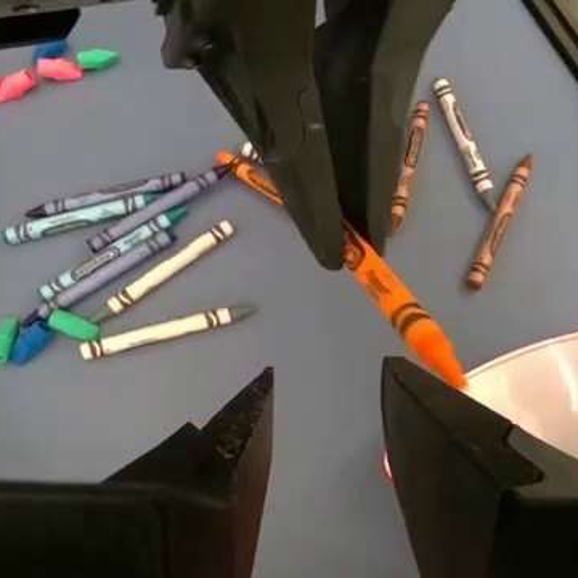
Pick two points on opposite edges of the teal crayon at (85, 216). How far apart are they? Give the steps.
True size ~ 8.4 cm
Edges: (3, 237), (154, 200)
Size in pixels = sqrt((154 - 3)**2 + (237 - 200)**2) = 155 px
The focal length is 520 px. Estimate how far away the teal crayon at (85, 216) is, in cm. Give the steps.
Depth = focal length * true size / size in pixels = 520 * 8.4 / 155 = 28.2 cm
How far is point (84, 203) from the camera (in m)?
0.29
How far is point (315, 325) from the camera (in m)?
0.27
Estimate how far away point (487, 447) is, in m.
0.07
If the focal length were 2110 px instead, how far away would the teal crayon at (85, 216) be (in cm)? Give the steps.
Depth = focal length * true size / size in pixels = 2110 * 8.4 / 155 = 114.3 cm
